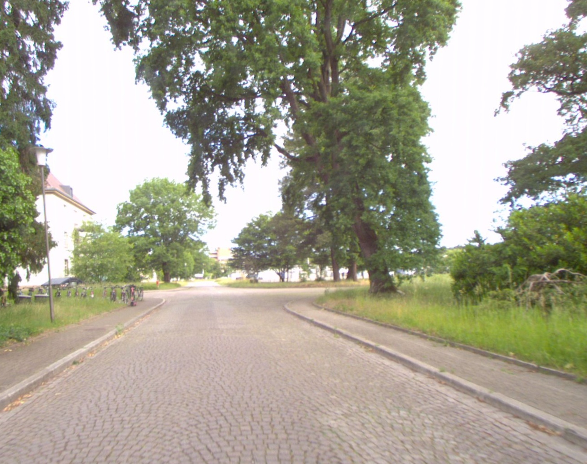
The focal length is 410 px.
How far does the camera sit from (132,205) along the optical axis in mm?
59923

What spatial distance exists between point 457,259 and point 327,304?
5502mm

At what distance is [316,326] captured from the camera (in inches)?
506

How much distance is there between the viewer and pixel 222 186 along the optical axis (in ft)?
89.0

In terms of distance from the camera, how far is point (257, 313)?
57.0 feet

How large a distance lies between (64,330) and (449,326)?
10.7 meters

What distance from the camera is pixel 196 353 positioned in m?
8.45

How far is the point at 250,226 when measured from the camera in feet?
219

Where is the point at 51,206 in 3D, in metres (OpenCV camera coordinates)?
(-28.38, -3.00, 44.60)

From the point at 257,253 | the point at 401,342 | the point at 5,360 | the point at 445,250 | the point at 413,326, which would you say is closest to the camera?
the point at 5,360

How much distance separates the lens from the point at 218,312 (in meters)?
17.7

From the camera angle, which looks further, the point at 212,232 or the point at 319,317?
the point at 212,232

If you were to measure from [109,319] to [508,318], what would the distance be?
13630 mm

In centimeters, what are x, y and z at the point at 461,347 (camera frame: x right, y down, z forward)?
(313, 224, 817)

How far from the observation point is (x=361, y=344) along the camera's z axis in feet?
30.0

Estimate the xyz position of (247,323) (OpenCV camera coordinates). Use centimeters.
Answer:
(-169, 316, 1385)

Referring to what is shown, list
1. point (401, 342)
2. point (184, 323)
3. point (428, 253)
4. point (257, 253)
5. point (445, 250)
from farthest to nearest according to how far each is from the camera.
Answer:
1. point (257, 253)
2. point (445, 250)
3. point (428, 253)
4. point (184, 323)
5. point (401, 342)

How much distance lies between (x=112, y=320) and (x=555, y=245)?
1531 centimetres

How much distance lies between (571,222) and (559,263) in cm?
126

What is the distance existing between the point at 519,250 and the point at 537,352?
7386 millimetres

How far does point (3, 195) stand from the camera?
7889mm

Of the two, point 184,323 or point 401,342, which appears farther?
point 184,323
